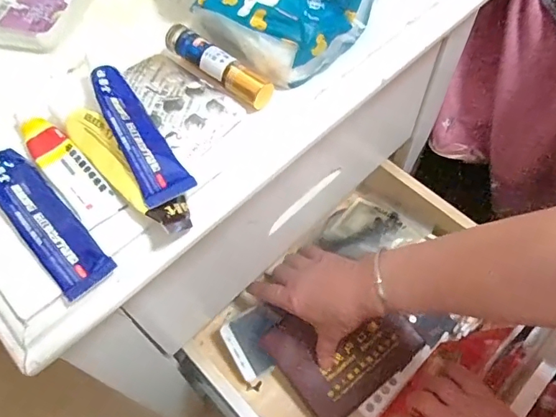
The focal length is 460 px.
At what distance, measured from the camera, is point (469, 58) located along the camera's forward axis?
52.0 cm

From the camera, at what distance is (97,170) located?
0.269 meters

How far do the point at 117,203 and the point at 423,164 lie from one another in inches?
18.10

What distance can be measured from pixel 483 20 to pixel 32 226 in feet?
1.560

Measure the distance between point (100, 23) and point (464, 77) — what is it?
0.396 metres

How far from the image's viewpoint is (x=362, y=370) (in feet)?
1.657

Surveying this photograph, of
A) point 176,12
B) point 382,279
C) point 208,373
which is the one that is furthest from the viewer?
point 208,373

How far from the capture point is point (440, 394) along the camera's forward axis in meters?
0.415

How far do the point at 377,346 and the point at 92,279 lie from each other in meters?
0.365

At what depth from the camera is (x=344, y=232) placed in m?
0.597

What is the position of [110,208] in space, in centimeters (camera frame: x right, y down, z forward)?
(-9.3, 0.0, 25.9)

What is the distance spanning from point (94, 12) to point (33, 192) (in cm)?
15.8

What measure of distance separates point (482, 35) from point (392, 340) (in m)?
0.348

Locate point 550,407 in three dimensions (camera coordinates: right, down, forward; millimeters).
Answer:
(237, 173, 404)

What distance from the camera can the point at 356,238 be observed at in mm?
575

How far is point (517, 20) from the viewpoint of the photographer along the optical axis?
0.491 m

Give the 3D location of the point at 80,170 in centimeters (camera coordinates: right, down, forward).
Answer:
(-11.4, -2.2, 26.9)

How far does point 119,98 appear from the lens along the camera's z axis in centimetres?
28.1

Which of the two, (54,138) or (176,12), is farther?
(176,12)

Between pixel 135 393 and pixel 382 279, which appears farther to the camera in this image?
pixel 135 393

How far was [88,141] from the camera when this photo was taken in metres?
0.276

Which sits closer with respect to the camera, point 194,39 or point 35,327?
point 35,327

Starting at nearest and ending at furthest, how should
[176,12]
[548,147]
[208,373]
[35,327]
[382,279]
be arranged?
1. [35,327]
2. [176,12]
3. [382,279]
4. [208,373]
5. [548,147]
